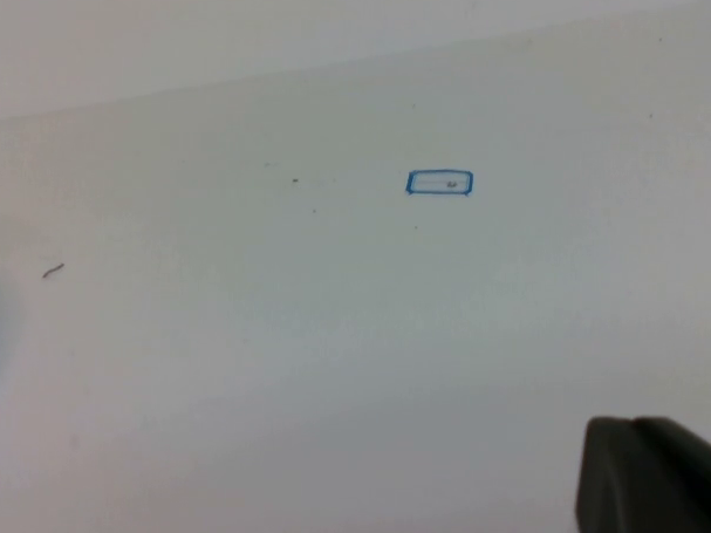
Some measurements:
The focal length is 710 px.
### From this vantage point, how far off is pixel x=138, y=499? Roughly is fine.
27 centimetres.

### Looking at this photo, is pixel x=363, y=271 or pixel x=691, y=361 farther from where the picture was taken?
Pixel x=363, y=271.

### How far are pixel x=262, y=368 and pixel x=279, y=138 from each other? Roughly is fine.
19 centimetres.

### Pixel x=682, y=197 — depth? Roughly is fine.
36 centimetres.

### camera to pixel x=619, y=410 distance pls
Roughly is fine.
27 centimetres.

